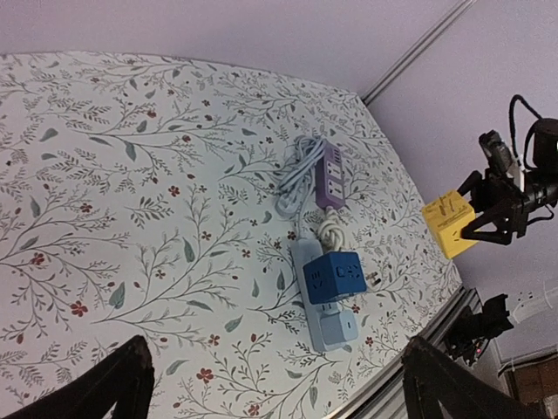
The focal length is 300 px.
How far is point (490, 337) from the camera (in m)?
0.522
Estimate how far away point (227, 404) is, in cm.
29.6
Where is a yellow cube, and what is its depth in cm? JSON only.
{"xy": [450, 213], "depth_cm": 34.0}
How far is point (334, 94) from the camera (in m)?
0.844
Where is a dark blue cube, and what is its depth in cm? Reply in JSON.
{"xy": [334, 277], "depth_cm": 36.7}
